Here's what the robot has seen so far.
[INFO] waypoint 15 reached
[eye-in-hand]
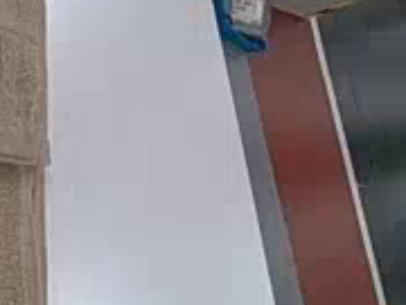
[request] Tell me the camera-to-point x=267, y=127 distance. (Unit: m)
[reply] 2.3 metres
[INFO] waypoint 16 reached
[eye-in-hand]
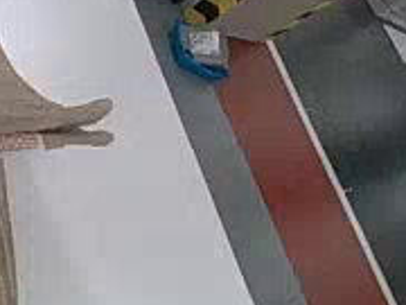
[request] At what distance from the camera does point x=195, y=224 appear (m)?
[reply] 0.5 metres
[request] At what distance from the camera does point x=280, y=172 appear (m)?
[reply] 2.6 metres
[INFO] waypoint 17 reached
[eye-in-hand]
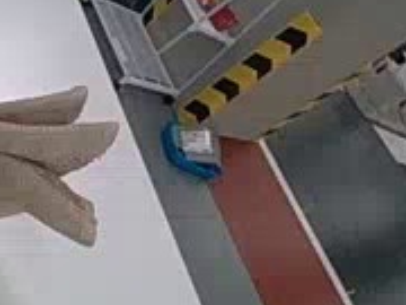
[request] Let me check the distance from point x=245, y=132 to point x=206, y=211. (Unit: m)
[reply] 0.8 metres
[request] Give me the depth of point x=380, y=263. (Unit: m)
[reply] 3.7 metres
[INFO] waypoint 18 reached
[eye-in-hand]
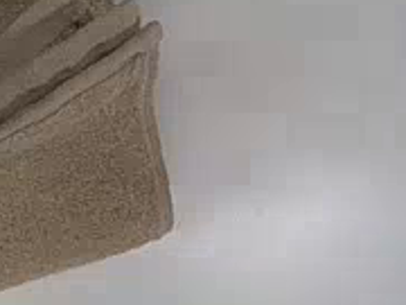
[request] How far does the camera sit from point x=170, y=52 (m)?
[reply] 0.3 metres
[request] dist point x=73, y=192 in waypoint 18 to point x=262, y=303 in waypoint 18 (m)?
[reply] 0.2 metres
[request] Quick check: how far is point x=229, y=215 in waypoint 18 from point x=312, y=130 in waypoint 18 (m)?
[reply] 0.1 metres
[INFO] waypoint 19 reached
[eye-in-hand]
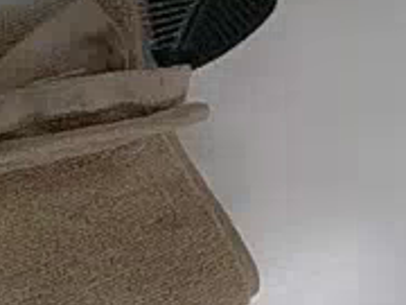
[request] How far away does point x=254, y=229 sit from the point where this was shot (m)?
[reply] 0.3 metres
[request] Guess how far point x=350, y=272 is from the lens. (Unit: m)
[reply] 0.4 metres
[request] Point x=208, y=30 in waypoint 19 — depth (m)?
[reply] 0.2 metres
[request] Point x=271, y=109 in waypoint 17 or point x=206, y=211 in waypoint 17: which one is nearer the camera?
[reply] point x=206, y=211 in waypoint 17
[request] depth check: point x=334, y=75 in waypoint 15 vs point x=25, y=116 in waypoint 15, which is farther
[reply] point x=334, y=75 in waypoint 15
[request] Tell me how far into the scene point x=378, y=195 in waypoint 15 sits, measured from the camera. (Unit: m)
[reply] 3.3 metres
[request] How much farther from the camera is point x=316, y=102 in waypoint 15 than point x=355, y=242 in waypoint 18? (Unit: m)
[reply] 2.4 metres
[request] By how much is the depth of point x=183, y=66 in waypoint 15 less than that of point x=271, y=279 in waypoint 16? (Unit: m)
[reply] 1.7 metres
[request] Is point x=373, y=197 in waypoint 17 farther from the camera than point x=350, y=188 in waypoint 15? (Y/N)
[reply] Y
